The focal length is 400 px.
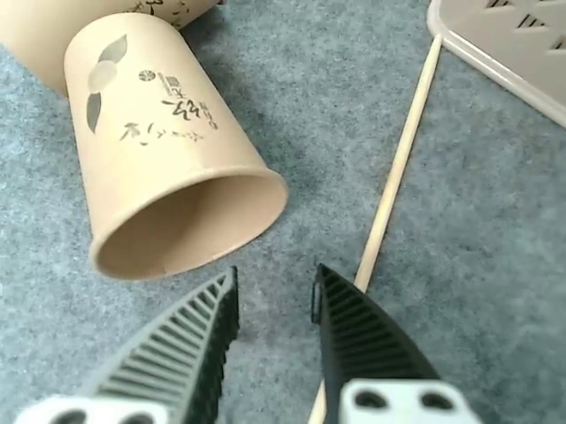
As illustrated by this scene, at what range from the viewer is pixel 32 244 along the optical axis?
0.535 ft

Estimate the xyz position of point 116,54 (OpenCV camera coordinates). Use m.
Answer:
(-0.050, -0.048, 0.127)

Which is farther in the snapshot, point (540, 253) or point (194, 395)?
point (540, 253)

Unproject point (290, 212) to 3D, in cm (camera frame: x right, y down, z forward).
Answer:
(0.7, 0.2, 15.9)

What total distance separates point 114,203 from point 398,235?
10.3cm

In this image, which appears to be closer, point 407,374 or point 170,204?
point 407,374

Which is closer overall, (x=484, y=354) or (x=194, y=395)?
(x=194, y=395)

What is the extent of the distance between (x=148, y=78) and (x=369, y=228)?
0.095 metres

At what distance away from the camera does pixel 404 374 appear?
0.081 metres

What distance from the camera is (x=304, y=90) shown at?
0.169 m

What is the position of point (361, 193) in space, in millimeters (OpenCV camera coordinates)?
(34, -6, 158)

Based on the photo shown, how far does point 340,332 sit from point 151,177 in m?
0.062

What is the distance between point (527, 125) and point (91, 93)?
0.160 meters

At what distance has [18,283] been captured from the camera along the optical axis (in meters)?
0.161

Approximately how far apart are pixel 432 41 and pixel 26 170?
0.180m

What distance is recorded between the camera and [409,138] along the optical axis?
0.159 m

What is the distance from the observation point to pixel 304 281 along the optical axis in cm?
15.5

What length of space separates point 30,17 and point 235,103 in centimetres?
7.6

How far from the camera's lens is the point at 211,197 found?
0.524 feet

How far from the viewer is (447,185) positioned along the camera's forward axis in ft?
0.515

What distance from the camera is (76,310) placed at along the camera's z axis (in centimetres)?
15.8
